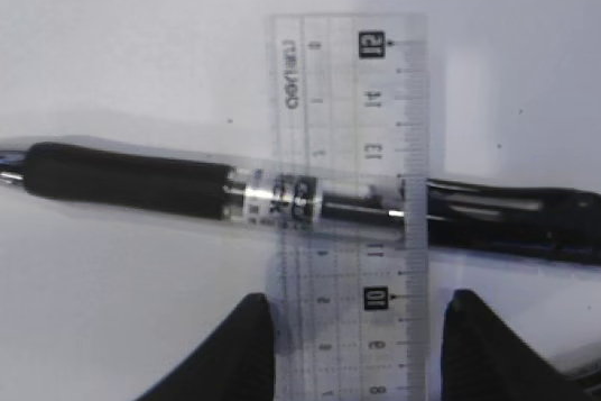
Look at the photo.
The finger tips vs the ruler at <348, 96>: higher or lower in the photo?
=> lower
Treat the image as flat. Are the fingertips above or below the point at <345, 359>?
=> above
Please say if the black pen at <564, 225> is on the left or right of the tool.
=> right
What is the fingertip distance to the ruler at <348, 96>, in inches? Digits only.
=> 1.8
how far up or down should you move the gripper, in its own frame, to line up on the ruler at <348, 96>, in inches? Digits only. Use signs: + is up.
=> 1.8
